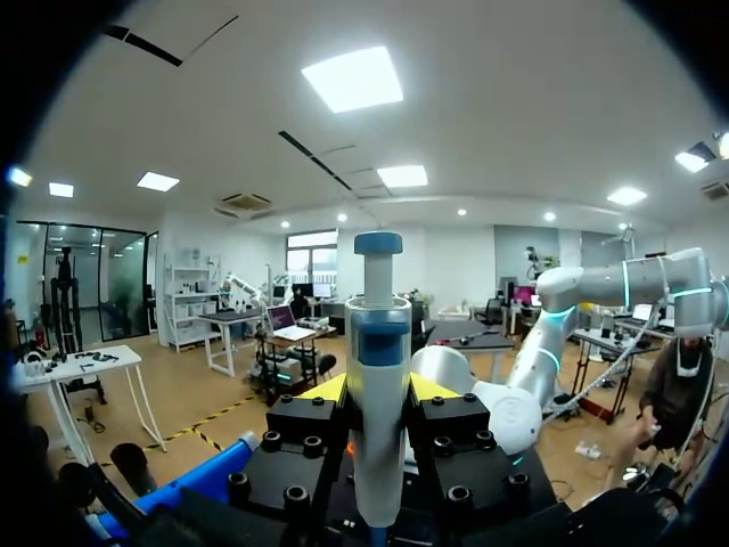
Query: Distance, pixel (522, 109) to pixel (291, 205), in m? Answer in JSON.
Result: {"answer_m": 3.89}
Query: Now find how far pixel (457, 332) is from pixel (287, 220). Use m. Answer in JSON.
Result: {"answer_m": 4.14}
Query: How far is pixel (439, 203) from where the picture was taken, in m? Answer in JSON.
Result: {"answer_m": 3.83}
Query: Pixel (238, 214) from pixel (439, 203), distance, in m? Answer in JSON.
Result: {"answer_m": 3.83}
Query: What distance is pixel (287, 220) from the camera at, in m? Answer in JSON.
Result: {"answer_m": 4.76}
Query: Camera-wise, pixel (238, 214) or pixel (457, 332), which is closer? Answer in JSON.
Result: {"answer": "pixel (457, 332)"}
